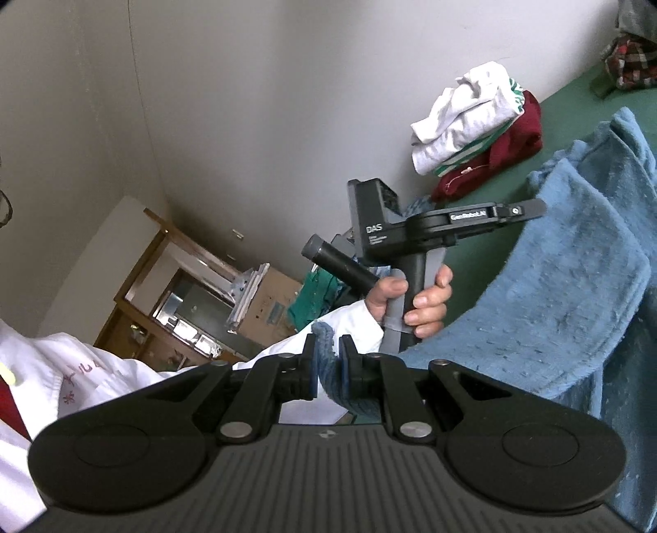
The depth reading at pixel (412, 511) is 3.3 cm.
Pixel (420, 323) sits 29.2 cm from the camera.
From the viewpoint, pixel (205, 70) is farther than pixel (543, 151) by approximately 36.7 cm.
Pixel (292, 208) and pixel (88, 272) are 202.4 cm apart.
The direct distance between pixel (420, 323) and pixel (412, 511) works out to 27.3 cm.
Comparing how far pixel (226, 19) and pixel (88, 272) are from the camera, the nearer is pixel (226, 19).
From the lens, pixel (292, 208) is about 122.5 cm away.
